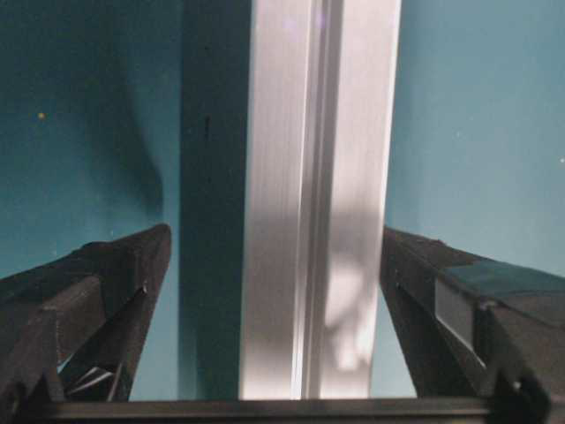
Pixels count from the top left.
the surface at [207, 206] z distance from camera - 14.5 cm
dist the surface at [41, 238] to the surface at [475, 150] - 11.7 cm
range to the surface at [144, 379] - 15.3 cm
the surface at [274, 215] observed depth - 11.7 cm
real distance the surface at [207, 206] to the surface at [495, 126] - 7.9 cm
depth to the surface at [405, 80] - 14.6 cm
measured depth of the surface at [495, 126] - 15.0 cm
